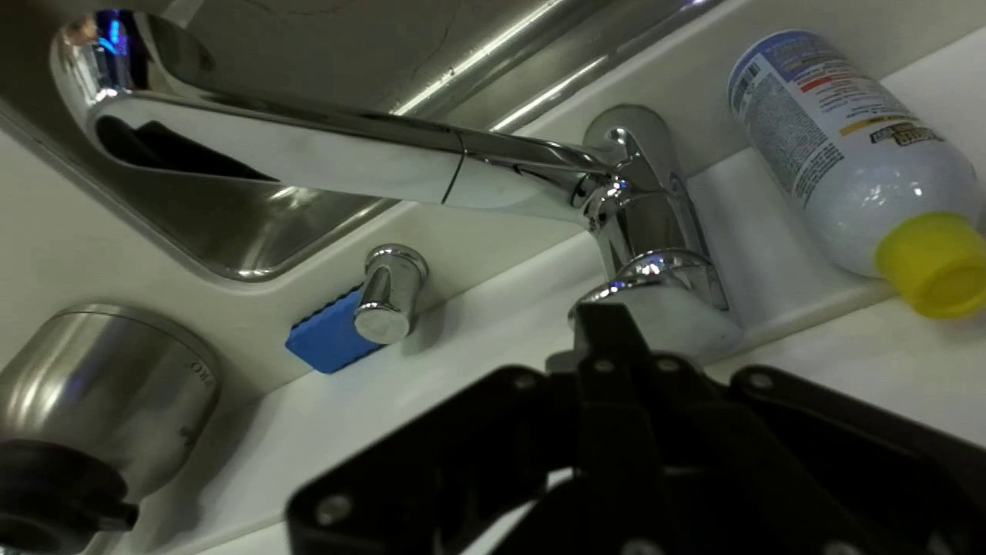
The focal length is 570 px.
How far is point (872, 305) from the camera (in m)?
0.274
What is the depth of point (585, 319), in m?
0.156
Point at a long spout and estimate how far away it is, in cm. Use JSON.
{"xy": [169, 126], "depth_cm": 20.6}
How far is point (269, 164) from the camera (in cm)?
23.1
